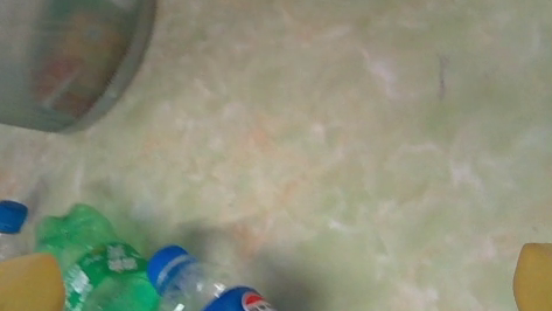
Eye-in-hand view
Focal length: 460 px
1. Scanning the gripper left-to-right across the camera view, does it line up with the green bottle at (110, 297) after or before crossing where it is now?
before
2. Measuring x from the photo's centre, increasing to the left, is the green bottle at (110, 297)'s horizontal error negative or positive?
positive
